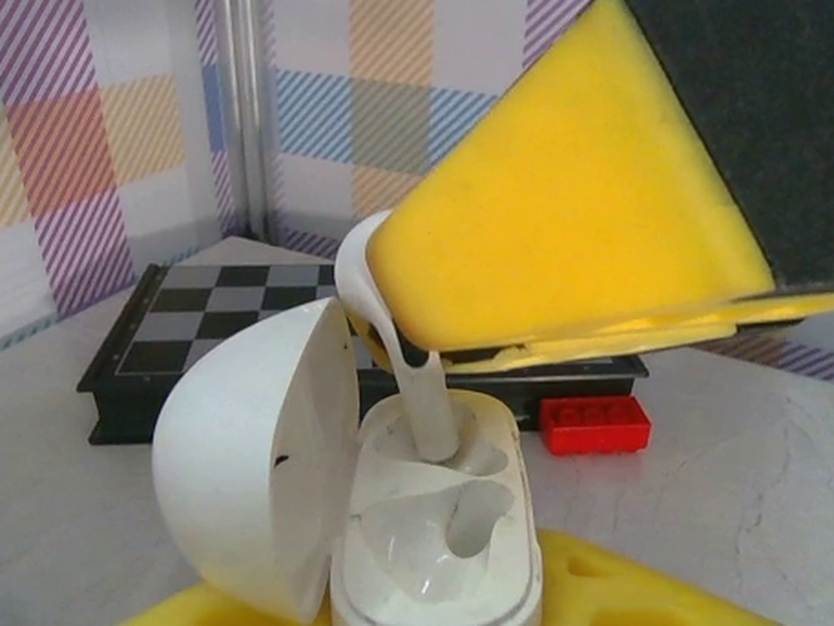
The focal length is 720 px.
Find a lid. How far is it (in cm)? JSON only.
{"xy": [256, 427], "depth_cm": 6.2}
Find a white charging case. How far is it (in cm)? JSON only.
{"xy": [285, 500], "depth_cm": 6.2}
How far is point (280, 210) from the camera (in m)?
0.81
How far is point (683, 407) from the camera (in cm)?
50.4
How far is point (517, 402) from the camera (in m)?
0.47
